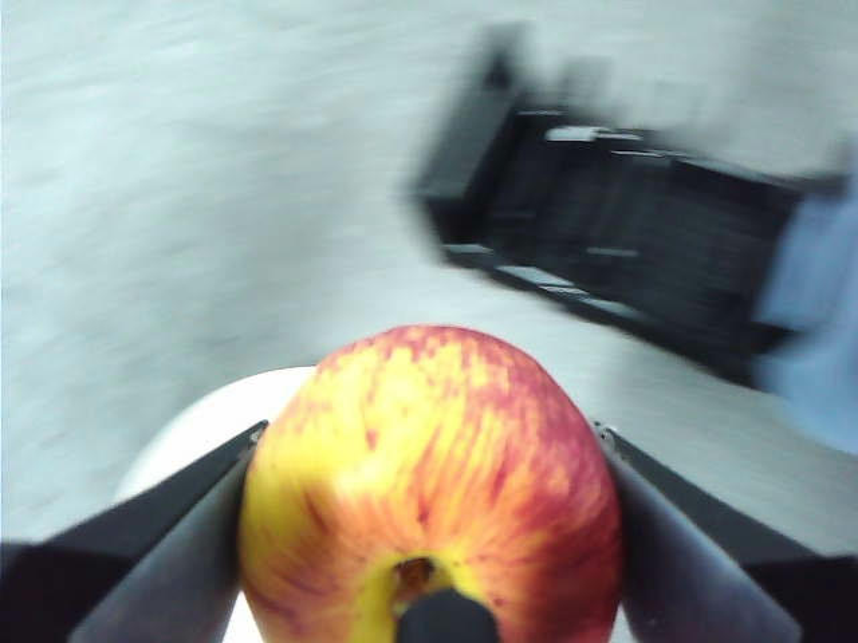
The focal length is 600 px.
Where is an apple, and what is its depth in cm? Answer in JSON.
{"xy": [431, 465], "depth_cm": 9.1}
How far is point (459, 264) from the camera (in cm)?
35.9
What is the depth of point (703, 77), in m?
0.379
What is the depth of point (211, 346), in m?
0.375
